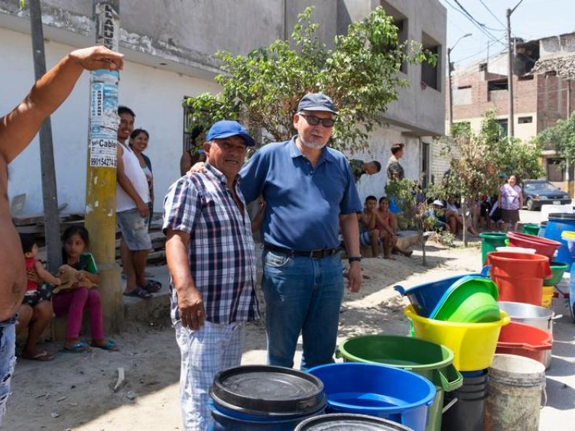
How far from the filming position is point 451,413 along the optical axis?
3.18 metres

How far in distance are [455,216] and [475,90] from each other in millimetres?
29926

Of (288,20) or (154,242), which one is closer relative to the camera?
(154,242)

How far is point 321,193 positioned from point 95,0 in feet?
10.7

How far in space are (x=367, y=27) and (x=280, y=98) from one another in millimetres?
1229

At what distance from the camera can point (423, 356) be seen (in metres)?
3.01

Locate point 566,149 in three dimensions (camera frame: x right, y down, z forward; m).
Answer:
(17.06, -4.04, 32.69)

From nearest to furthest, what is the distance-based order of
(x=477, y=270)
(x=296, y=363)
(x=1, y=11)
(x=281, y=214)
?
(x=281, y=214) → (x=296, y=363) → (x=1, y=11) → (x=477, y=270)

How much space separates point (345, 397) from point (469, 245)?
1159 centimetres

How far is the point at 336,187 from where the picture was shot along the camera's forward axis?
133 inches

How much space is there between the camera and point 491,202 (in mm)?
16674

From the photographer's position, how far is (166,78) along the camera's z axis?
345 inches

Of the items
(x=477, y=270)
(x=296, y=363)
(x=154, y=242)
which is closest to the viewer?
(x=296, y=363)

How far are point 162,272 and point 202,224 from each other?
180 inches

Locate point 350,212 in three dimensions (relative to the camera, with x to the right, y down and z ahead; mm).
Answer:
(420, -18, 3541)

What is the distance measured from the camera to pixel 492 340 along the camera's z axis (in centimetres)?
316

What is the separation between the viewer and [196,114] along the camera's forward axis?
21.9 ft

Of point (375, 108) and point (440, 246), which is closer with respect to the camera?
point (375, 108)

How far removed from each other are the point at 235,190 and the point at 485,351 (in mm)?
1742

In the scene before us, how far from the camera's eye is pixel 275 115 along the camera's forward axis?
6.21m

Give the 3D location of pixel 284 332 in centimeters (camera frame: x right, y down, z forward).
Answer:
(-2, 70, 316)

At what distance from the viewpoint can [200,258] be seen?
2548mm
